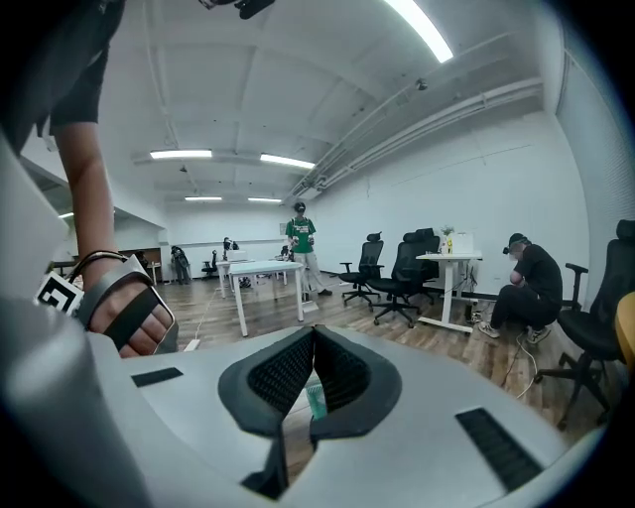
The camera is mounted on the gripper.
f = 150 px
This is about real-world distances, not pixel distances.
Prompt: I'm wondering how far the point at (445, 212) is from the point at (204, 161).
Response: 518 centimeters.

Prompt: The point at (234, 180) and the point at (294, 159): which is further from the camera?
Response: The point at (234, 180).

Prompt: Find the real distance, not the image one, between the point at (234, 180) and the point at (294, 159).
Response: 275 centimeters.

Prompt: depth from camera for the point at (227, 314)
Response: 205 centimeters.

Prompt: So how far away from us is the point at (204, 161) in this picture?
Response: 285 centimeters.

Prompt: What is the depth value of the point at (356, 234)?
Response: 382 centimeters.

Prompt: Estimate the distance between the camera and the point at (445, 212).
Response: 193 centimeters.

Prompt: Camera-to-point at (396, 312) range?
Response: 175 centimeters.

